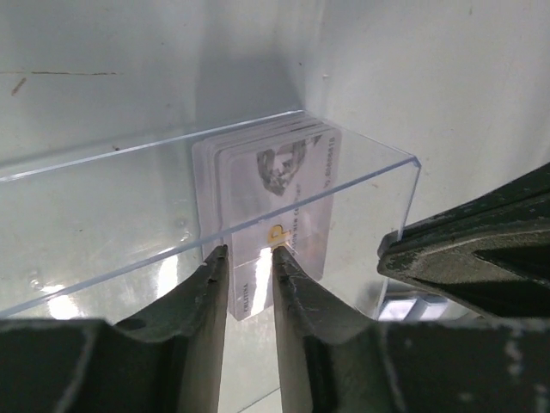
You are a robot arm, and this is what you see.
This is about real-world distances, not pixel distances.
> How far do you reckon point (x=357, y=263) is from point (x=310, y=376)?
22.8 cm
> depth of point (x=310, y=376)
5.3 cm
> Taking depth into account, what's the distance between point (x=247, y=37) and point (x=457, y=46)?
14.2 cm
